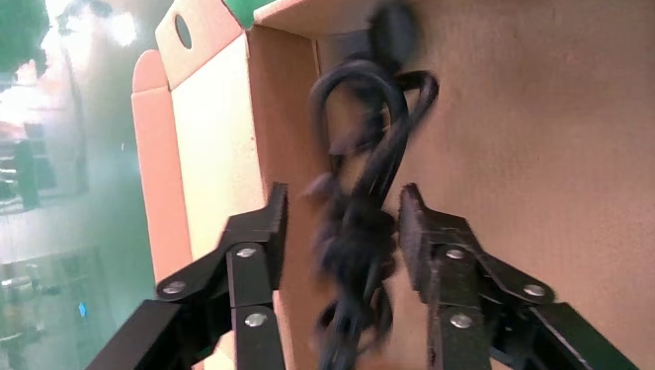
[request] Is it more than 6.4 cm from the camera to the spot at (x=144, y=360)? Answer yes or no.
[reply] yes
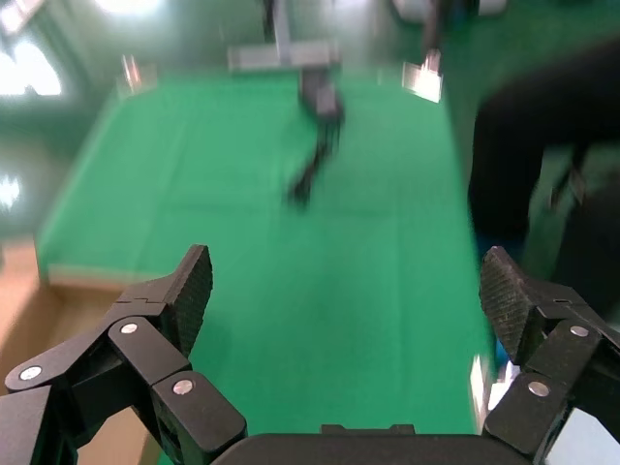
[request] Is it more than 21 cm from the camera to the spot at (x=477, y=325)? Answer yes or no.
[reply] yes
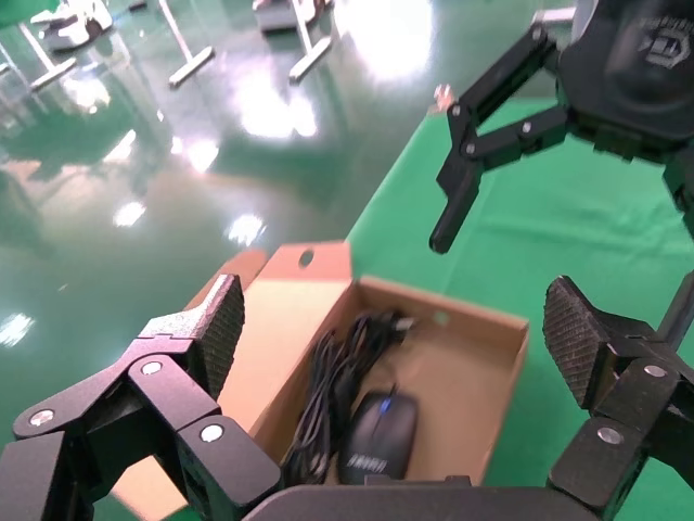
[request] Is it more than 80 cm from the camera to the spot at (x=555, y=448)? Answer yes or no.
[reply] no
